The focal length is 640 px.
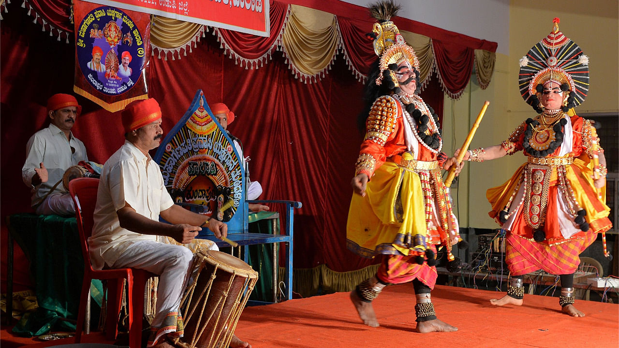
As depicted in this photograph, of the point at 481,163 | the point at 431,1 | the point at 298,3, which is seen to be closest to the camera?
the point at 298,3

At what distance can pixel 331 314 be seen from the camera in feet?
14.6

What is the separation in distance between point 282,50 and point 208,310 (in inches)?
124

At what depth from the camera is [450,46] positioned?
25.0 ft

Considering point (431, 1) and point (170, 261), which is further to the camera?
point (431, 1)

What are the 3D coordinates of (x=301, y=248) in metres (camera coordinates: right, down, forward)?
(-0.08, 0.72, 6.14)

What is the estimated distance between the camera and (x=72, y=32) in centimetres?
435

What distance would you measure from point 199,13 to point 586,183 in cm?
317

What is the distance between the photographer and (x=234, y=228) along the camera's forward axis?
4.62m

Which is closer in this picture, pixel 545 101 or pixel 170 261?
pixel 170 261

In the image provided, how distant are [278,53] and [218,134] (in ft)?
5.55

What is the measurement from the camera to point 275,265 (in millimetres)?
5043

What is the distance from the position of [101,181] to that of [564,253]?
3.30 meters

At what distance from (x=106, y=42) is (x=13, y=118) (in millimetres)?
807

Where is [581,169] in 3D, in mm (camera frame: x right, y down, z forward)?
(1985, -30, 4648)

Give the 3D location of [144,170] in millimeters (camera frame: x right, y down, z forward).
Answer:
(-811, -15, 3129)

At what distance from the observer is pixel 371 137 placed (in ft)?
12.4

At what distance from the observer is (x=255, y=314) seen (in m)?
4.44

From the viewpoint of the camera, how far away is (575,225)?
4527mm

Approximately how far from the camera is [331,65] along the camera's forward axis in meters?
6.25

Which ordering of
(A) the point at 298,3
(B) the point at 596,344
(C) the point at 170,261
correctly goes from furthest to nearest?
(A) the point at 298,3, (B) the point at 596,344, (C) the point at 170,261

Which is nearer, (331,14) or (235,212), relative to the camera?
(235,212)

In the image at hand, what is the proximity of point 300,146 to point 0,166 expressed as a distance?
107 inches
